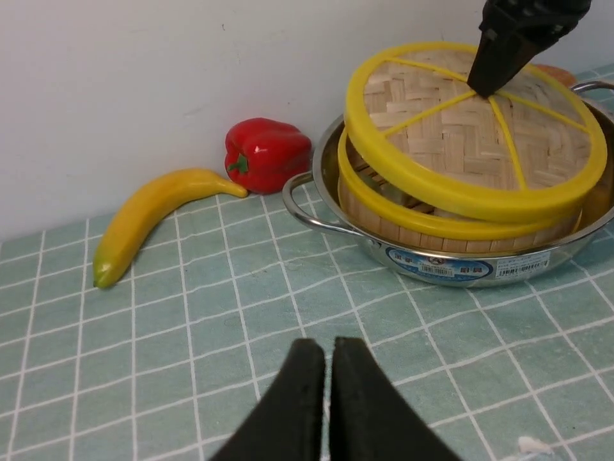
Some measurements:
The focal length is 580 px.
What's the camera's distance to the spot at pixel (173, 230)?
It's roughly 61.2 cm from the lens.

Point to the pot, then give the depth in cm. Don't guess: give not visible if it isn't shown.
(459, 266), 43.6 cm

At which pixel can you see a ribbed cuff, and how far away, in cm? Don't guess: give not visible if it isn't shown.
not visible

